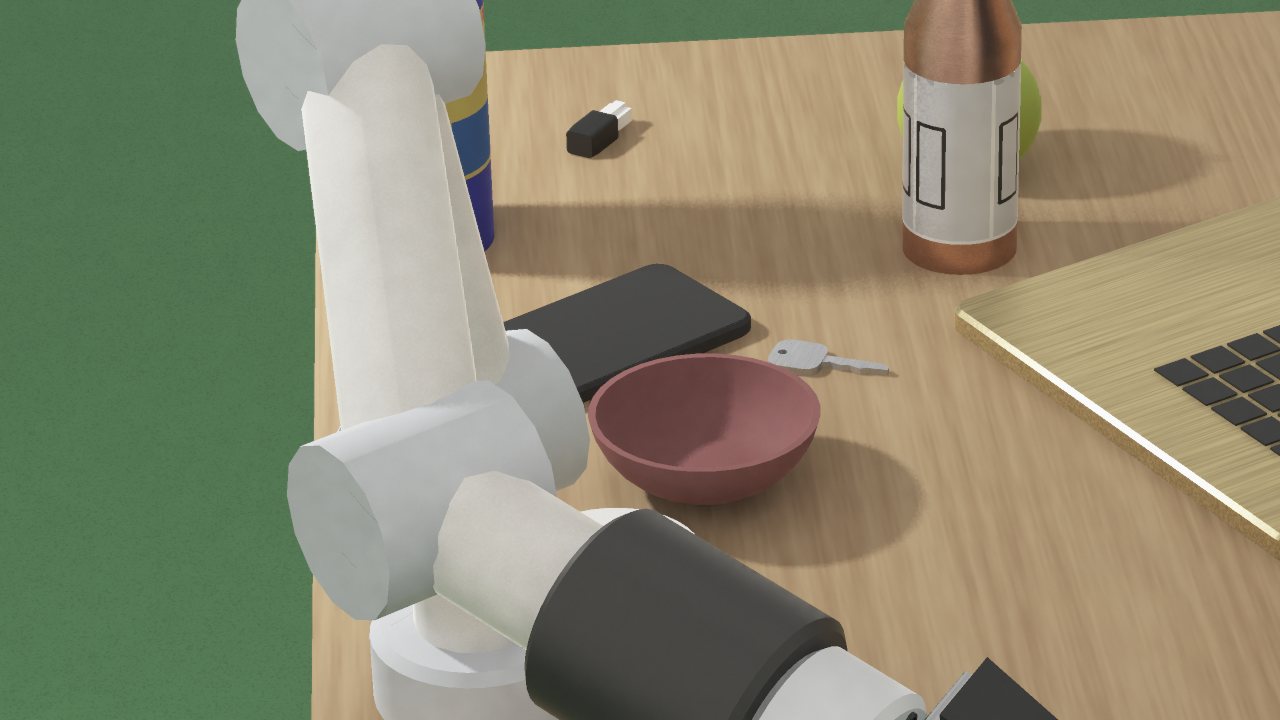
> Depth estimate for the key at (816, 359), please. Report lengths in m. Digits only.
1.72
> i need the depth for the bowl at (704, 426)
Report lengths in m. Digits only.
1.67
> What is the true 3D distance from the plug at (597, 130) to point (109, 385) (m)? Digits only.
1.19
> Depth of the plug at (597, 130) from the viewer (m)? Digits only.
1.90
